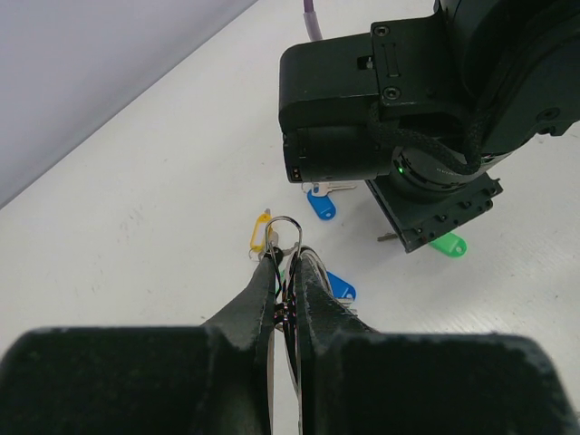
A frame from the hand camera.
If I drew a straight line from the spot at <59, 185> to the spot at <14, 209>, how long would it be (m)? 0.101 m.
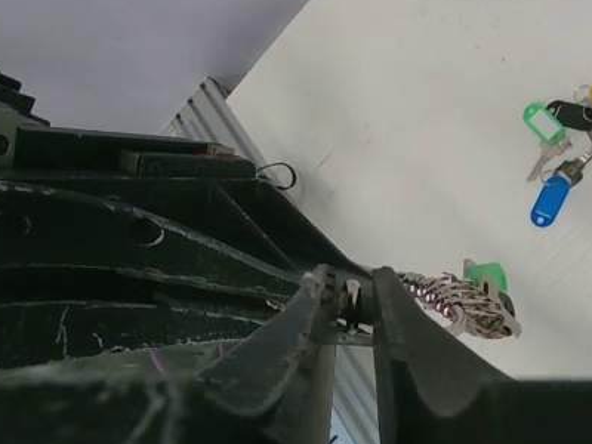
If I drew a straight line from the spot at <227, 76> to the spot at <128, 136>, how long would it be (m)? 0.691 m.
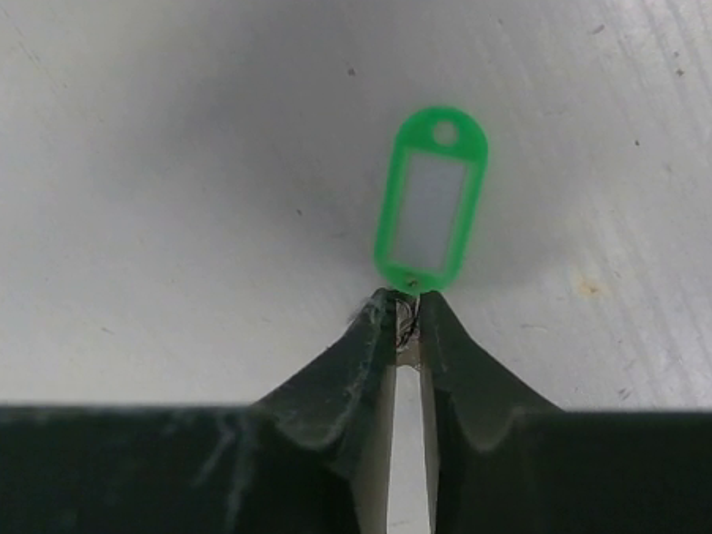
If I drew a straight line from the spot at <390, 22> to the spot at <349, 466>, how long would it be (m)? 0.104 m.
